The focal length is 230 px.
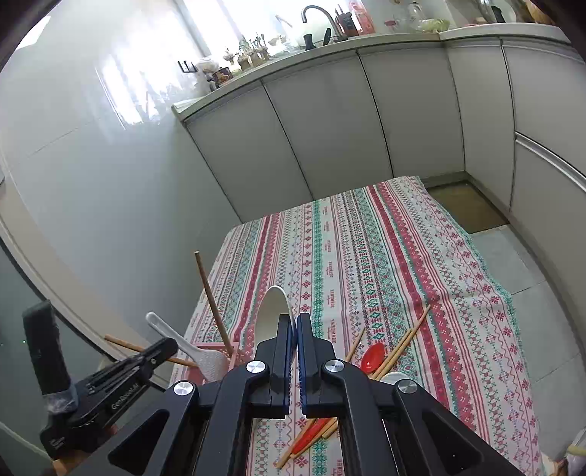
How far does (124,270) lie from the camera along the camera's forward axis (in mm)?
527

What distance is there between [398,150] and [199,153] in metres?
0.916

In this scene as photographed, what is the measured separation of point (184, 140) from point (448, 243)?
1049 mm

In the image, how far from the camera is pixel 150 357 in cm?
16.9

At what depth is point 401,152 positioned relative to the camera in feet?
3.087

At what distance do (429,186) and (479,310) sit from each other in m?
0.951

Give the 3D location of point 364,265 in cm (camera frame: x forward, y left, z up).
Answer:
(42.6, -13.4, -5.0)

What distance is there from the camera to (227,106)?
0.877 meters

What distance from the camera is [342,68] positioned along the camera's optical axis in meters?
0.747

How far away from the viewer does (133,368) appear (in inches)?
5.39

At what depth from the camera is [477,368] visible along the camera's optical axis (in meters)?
0.197

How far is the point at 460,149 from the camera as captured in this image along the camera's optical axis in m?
0.869

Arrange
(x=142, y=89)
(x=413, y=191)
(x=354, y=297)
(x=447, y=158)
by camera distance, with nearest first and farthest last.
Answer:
1. (x=354, y=297)
2. (x=413, y=191)
3. (x=142, y=89)
4. (x=447, y=158)

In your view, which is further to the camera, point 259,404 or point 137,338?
point 137,338

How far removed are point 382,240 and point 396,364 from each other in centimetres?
25.8

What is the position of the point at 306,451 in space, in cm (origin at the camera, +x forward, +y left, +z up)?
(20.5, -1.6, -26.8)

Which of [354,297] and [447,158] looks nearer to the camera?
[354,297]

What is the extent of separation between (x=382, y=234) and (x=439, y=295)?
196 mm

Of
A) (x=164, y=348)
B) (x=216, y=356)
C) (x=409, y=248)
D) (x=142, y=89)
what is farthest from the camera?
(x=142, y=89)

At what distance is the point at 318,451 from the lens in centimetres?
20.0

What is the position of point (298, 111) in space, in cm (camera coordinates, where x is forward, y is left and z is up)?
(88.2, -2.1, 53.1)

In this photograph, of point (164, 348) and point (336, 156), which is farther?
point (336, 156)

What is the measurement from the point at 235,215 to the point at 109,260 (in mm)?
764
